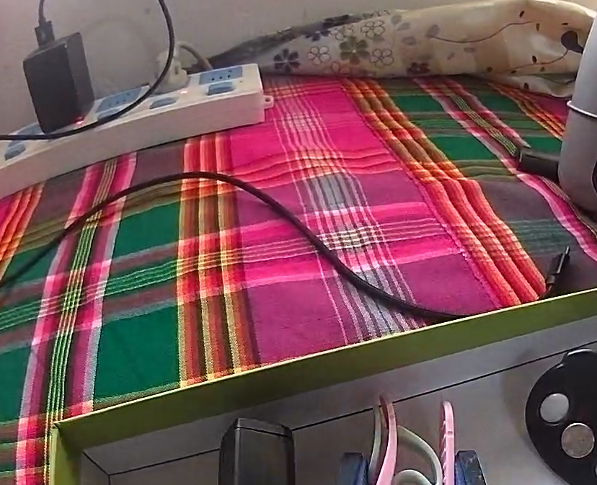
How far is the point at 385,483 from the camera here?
0.313 ft

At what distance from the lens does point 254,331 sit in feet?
0.54

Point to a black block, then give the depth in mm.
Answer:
(254, 482), 95 mm

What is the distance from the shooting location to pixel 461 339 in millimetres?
120

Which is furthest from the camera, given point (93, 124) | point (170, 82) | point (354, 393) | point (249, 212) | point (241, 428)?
point (170, 82)

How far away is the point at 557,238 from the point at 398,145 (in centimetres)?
11.7

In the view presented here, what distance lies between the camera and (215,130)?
304 millimetres

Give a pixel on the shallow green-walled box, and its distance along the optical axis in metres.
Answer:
[235,379], 0.111 metres

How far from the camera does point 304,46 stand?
1.216 feet

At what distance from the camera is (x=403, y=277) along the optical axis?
18.2 centimetres

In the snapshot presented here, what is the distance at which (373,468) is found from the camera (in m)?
0.10

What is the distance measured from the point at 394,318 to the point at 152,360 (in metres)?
0.09

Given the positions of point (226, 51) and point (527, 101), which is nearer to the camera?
point (527, 101)

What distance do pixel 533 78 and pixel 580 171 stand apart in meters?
0.22

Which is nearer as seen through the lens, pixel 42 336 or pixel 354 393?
pixel 354 393

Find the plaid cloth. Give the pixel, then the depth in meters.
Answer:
[334,166], 0.252 meters

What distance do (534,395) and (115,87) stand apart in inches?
16.80

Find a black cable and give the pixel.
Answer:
[292, 219]

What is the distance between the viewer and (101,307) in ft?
0.61

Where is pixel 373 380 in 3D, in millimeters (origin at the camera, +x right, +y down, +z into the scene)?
(21, 40, 123)

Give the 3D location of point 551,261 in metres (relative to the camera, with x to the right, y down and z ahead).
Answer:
(0.118, 0.005, 0.186)
